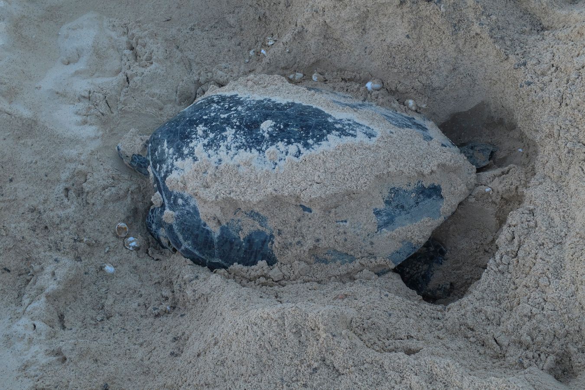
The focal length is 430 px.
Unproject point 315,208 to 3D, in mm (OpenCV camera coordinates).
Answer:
(111, 66, 2064)

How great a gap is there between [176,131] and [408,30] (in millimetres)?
1477

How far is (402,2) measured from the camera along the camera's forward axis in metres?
2.50

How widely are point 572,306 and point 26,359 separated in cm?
215

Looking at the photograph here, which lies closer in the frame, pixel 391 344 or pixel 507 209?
pixel 391 344

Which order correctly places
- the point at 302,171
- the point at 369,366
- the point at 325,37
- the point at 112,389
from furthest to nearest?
the point at 325,37 > the point at 302,171 > the point at 112,389 > the point at 369,366

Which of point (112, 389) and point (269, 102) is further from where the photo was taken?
point (269, 102)

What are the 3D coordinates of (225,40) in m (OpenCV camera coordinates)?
(-0.48, -1.12, 3.12)

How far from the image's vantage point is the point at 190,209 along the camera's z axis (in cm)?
222

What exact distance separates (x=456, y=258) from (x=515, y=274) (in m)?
0.53

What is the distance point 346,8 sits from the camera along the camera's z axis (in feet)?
8.54

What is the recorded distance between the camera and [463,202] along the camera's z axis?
227 cm

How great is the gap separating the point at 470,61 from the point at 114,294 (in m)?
2.33

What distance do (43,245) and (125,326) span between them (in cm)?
66

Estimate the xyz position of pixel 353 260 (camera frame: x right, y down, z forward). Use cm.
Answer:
(30, 33, 213)

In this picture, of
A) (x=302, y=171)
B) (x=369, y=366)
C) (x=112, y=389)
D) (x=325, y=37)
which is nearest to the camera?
(x=369, y=366)

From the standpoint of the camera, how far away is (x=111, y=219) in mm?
2441

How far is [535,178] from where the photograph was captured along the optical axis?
6.65 feet

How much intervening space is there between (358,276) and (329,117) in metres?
0.80

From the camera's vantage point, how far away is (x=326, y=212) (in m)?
2.08

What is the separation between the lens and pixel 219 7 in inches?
126

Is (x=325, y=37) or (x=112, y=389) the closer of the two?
(x=112, y=389)

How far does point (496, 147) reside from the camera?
2502 mm
